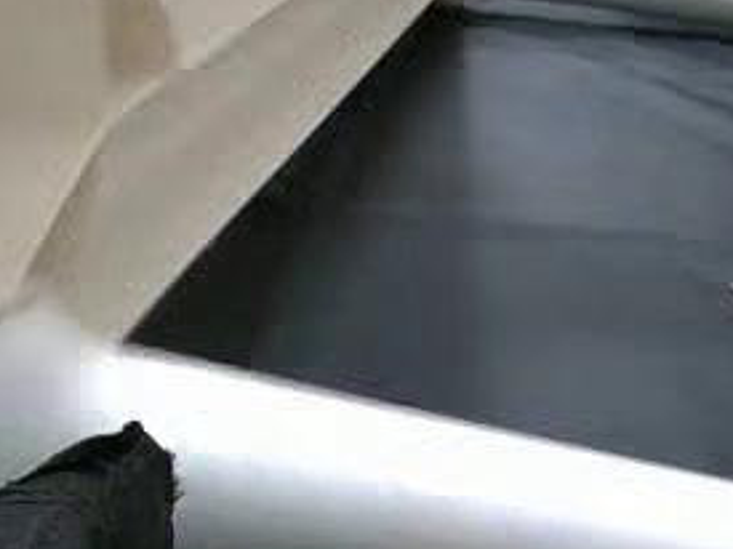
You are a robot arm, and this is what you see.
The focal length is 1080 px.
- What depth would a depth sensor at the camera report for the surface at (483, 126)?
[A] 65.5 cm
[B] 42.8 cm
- [B] 42.8 cm
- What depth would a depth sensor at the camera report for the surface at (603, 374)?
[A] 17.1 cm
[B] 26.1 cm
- [B] 26.1 cm
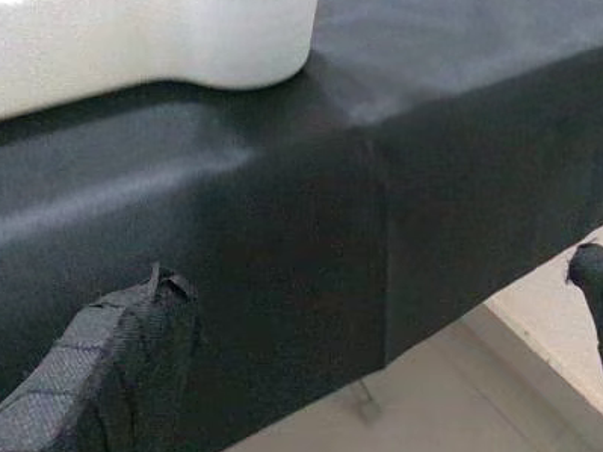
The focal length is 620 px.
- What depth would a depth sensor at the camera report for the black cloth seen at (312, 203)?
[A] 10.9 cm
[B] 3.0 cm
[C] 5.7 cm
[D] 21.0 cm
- [D] 21.0 cm
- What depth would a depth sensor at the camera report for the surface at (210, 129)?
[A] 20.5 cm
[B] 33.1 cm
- [A] 20.5 cm
